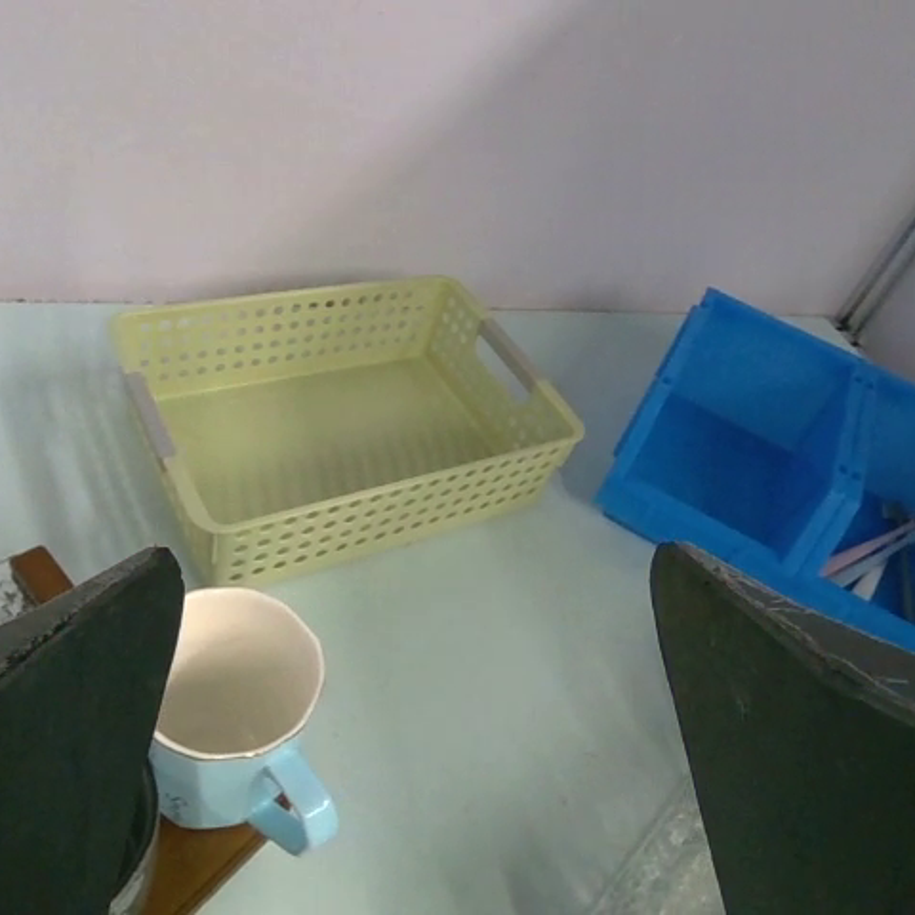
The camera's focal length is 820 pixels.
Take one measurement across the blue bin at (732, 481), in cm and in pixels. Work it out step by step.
Real span ≈ 16.4 cm
Edges: (644, 396), (858, 497)
Apparent span = sqrt((858 - 644)^2 + (497 - 396)^2) = 237 px
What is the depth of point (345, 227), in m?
0.747
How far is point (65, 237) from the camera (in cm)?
67.6
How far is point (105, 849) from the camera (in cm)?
11.4
